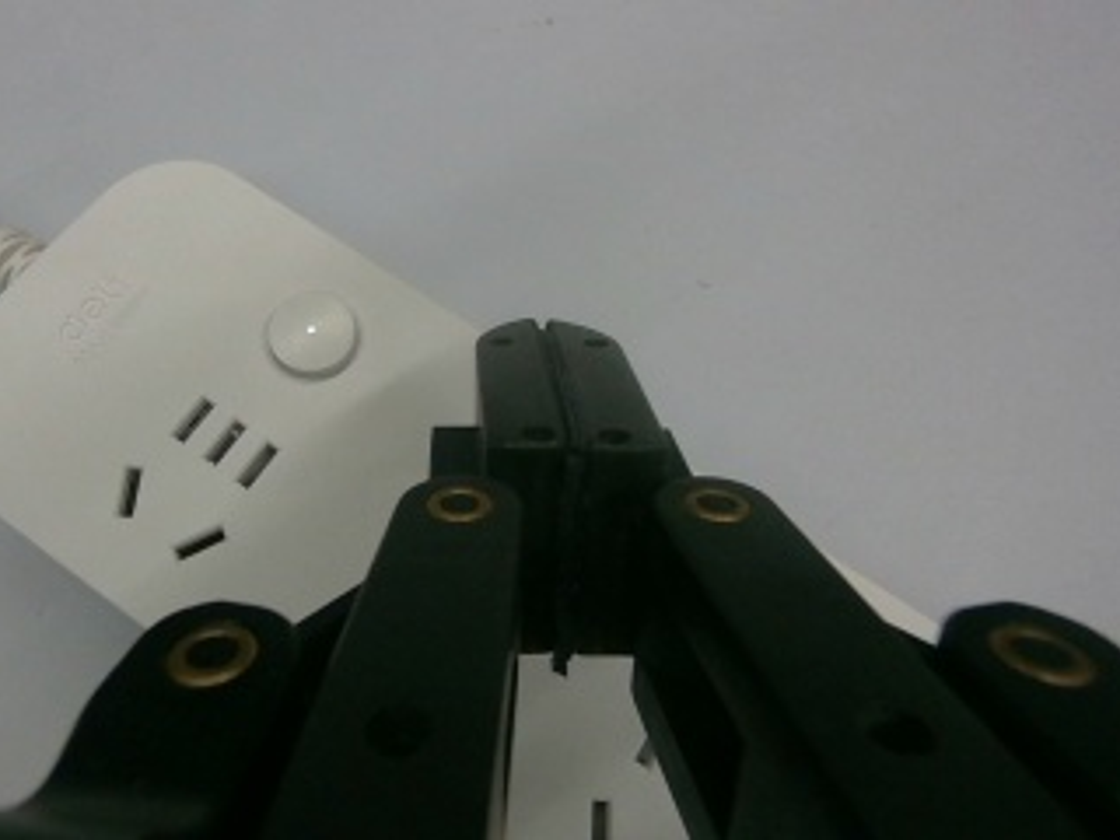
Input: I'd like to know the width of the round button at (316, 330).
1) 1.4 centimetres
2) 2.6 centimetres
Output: 1
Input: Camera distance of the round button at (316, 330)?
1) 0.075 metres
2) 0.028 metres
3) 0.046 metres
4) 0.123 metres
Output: 4
